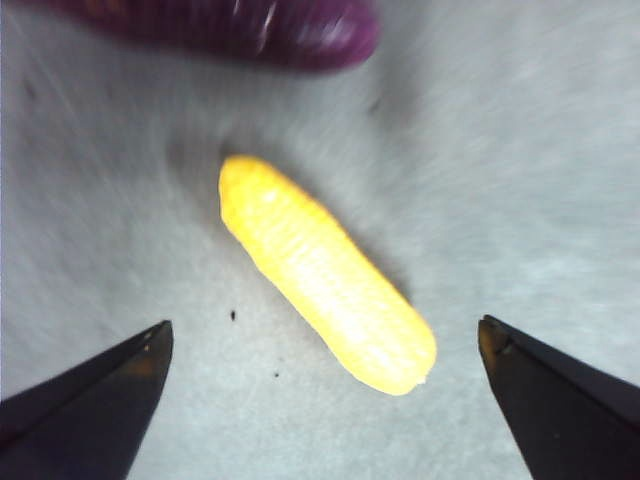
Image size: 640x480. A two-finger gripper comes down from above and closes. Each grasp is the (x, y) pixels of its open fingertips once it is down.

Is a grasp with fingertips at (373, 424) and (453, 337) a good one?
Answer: No

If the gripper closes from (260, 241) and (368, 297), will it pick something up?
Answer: No

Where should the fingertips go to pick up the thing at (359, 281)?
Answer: [[269, 316], [361, 227]]

